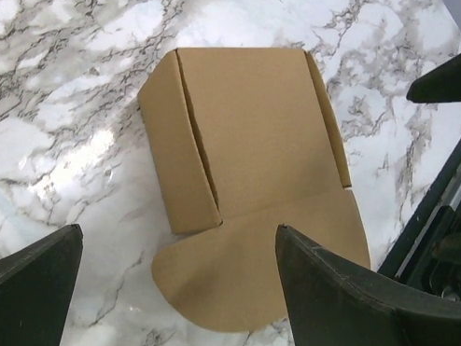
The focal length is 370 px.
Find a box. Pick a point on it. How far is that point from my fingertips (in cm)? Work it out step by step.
Where the fingertips would meet: pixel (177, 234), depth ≈ 14.9 cm
Box: pixel (244, 139), depth ≈ 21.4 cm
Forward = object depth - fingertip depth = 21.4 - 14.9 = 6.5 cm
Right of the fingertips ≈ 3.7 cm
Down from the fingertips ≈ -4.7 cm
Straight-line distance = √(forward² + right² + down²) = √(6.5² + 3.7² + (-4.7)²) = 8.8 cm
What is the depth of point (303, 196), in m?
0.23
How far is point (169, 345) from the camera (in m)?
0.23
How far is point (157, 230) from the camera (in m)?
0.24
